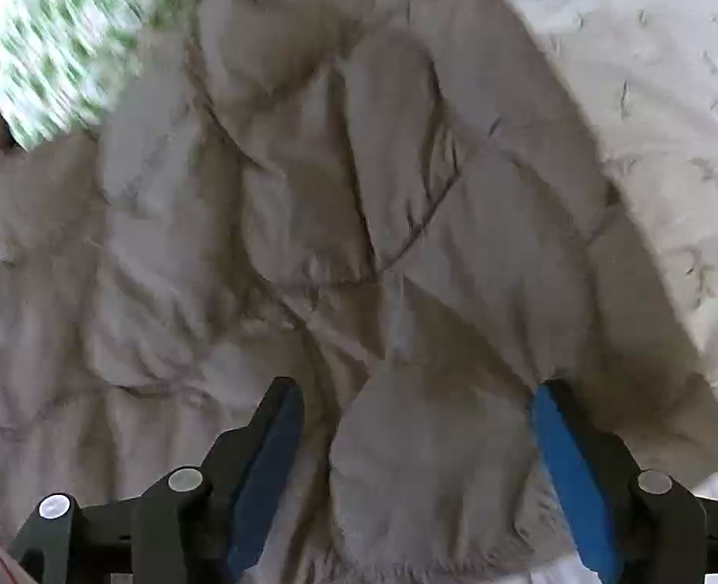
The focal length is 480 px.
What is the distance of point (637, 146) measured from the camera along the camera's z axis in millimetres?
196

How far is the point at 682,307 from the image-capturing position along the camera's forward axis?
0.154 m

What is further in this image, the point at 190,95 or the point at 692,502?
the point at 190,95

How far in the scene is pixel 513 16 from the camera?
0.505 feet

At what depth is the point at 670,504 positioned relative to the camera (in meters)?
0.061

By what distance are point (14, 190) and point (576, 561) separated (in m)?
0.348

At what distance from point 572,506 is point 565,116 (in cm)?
11.6

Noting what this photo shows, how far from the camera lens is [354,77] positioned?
18.0 centimetres

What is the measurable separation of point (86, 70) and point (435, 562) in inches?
19.37

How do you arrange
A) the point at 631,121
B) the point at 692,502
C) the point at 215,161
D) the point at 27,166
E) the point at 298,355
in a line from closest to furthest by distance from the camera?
the point at 692,502 < the point at 298,355 < the point at 215,161 < the point at 631,121 < the point at 27,166

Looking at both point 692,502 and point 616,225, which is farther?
point 616,225

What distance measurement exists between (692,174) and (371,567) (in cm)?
20.9

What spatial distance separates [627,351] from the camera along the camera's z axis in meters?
0.113

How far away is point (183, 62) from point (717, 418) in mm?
258

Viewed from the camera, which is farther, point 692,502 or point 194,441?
point 194,441

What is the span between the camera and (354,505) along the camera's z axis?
5.41 inches

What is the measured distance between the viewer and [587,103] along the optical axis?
226mm

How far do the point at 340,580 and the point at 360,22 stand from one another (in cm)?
22.6

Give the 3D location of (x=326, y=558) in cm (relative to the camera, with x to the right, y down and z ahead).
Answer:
(-1.3, 8.6, 13.7)

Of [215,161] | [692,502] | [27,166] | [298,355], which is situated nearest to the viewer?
[692,502]

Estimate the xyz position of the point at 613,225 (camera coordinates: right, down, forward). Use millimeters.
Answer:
(72, -18, 119)

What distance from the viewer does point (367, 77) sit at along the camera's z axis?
178 millimetres

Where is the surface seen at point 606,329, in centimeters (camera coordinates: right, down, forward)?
(6.6, 1.1, 11.5)
